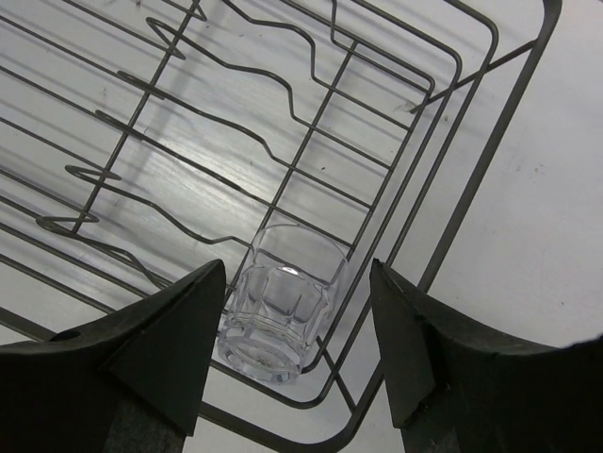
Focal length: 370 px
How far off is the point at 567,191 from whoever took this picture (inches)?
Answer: 11.2 in
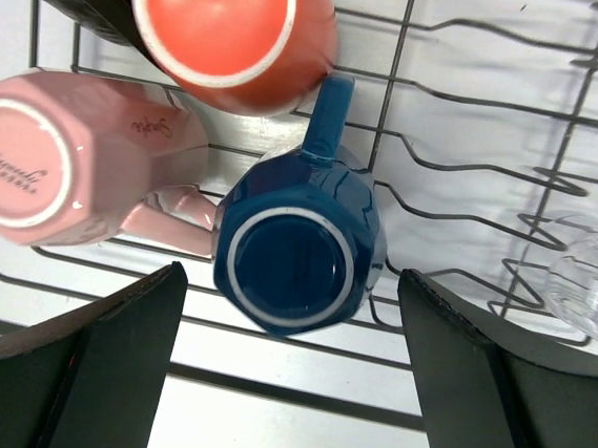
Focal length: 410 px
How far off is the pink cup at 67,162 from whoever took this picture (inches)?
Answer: 5.9 in
